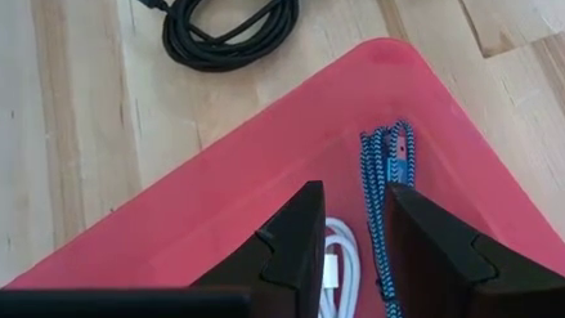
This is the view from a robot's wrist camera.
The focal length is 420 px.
Q: The gripper tips — how far from the pink bin seen at (299,161) (meters)?
A: approximately 0.136 metres
